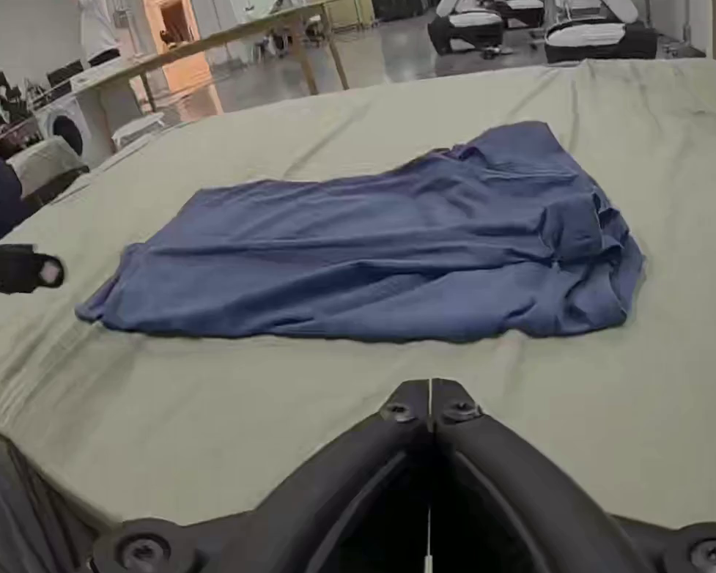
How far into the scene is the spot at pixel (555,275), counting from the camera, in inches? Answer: 13.0
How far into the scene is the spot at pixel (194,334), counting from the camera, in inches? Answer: 16.3
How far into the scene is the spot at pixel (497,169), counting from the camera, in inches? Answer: 18.9
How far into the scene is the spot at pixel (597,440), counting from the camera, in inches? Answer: 8.9
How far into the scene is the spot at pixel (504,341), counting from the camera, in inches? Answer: 12.3
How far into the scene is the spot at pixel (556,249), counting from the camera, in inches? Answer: 13.4
